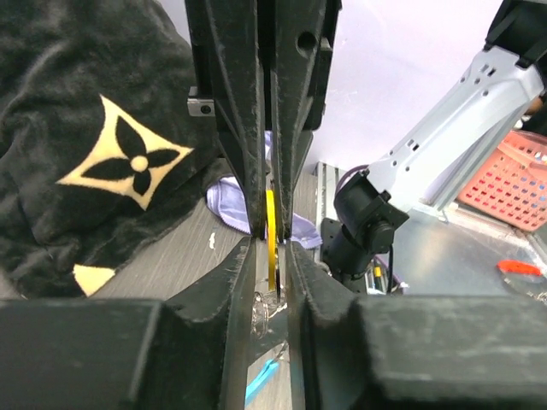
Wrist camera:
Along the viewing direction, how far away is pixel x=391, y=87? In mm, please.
About 656 mm.
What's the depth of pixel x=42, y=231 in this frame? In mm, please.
361 mm, roughly.
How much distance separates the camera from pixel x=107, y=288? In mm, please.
368 mm, roughly.
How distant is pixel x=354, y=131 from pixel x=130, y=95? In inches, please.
It comes to 18.9 in.
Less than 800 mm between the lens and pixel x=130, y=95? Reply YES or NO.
YES.
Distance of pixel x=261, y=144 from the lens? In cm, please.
13.8 cm, roughly.
